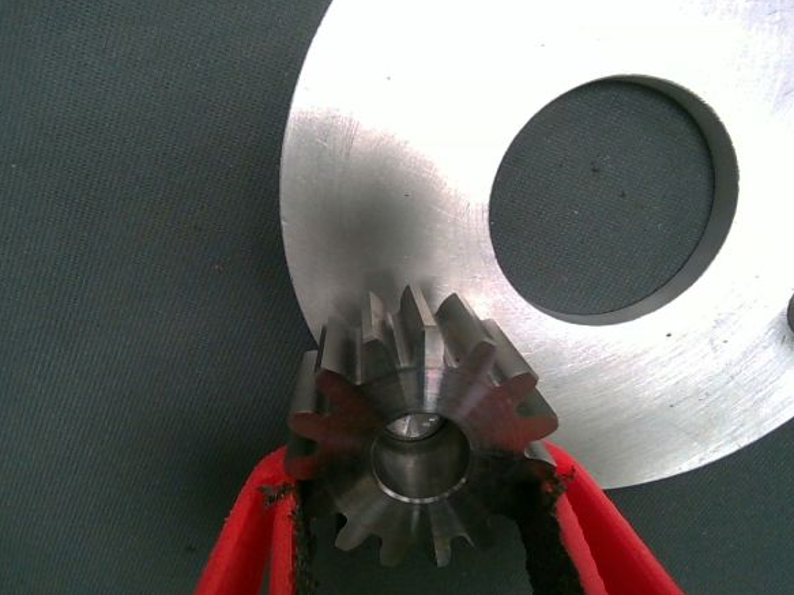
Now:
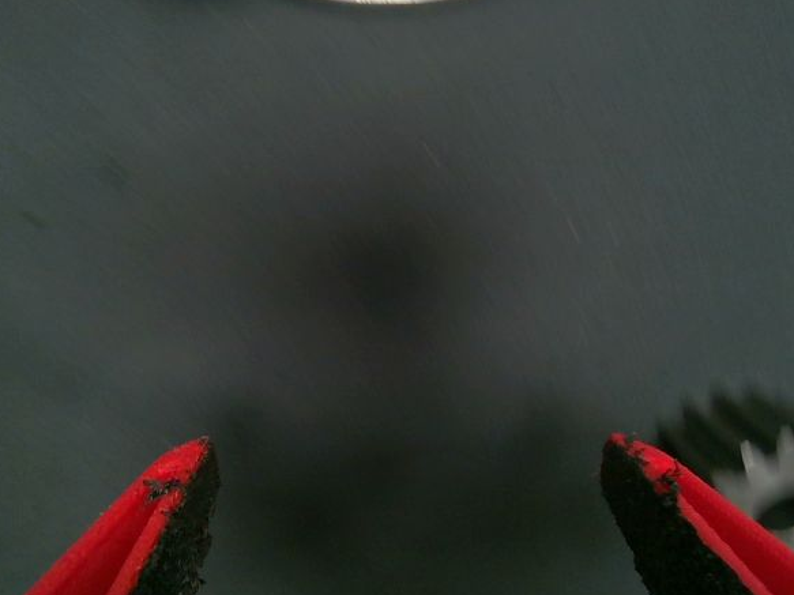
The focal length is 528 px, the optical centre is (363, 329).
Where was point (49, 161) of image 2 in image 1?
[198, 500]
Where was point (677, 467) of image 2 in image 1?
on the gripper
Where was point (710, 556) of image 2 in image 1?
on the gripper
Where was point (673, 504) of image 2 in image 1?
on the gripper
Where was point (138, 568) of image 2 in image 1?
on the gripper
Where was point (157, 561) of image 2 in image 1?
on the gripper
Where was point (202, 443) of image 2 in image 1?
on the gripper
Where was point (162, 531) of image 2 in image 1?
on the gripper
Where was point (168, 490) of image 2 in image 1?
on the gripper
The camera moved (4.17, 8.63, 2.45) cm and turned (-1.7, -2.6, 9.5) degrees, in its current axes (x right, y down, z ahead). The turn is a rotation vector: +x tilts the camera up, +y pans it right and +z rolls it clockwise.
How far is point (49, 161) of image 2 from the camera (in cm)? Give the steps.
Match in image 1: (198, 500)
Lens distortion: small
Corrected for the turn = (198, 500) rotated by (1.7, 2.6, -9.5) degrees = (254, 503)
Disparity in y = 503 - 161 = 342 px
Pixels from centre = 503 - 329 = 174 px
Depth = (focal length * move down - pixels from centre * move ahead) / disparity = (528 * 8.63 - 174 * 2.45) / 342 = (4556.64 - 426.3) / 342 = 4130.34 / 342 = 12.1 cm
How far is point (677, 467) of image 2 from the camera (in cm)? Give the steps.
Match in image 1: it moves with the camera, so can't triangulate
Depth by eye ≈ 8.4 cm
